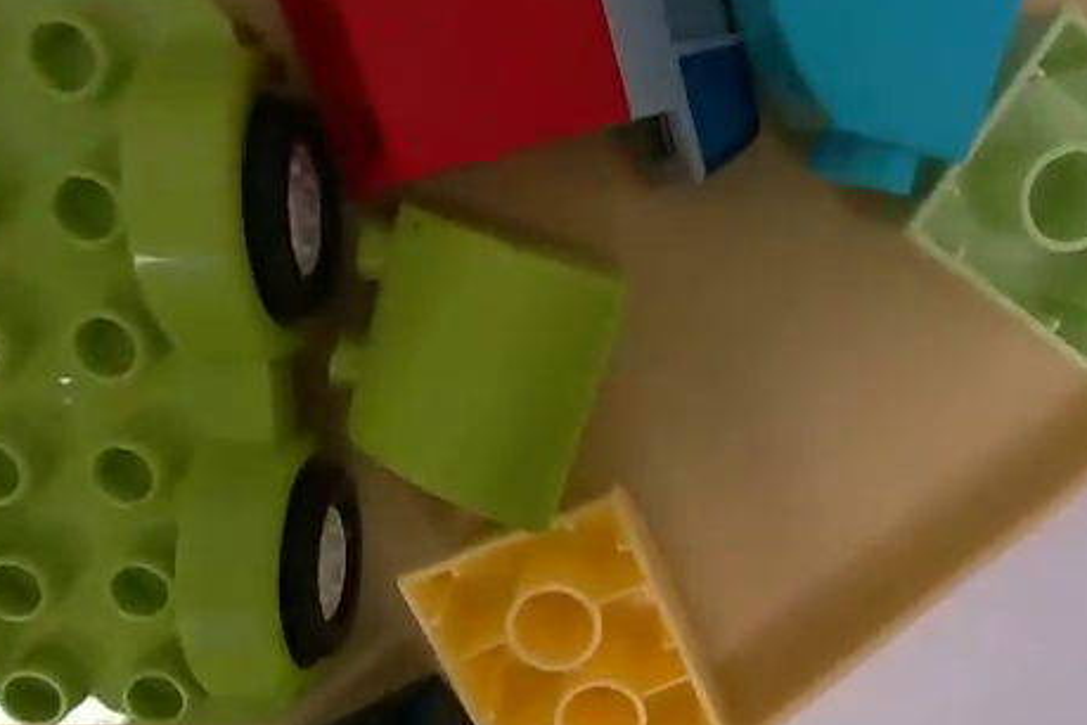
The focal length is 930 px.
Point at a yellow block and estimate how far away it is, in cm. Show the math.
Position in the image: (557, 631)
Edge pixels: (471, 717), (681, 623)
Span in pixels = sqrt((681 - 471)**2 + (717 - 623)**2) = 230 px
Real span ~ 3.3 cm
Depth = focal length * real span / span in pixels = 930 * 3.3 / 230 = 13.3 cm
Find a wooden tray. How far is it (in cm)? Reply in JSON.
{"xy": [830, 427], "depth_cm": 14.5}
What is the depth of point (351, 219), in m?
0.13
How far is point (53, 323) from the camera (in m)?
0.11
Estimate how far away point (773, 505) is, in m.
0.15
